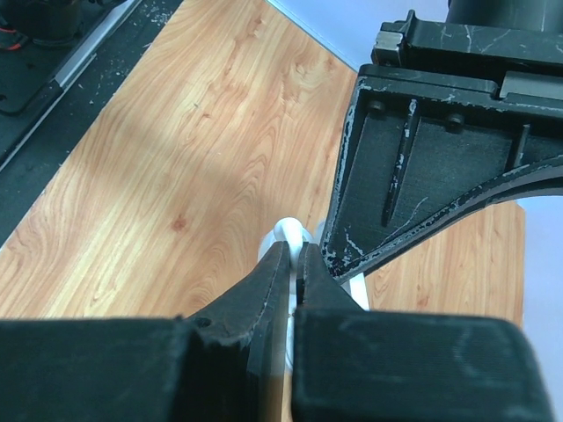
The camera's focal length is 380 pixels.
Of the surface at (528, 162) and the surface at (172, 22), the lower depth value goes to the surface at (528, 162).
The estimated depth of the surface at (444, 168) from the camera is 13.5 centimeters.
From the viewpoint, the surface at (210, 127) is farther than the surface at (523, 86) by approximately 31.3 centimeters.
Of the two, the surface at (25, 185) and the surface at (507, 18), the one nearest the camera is the surface at (507, 18).
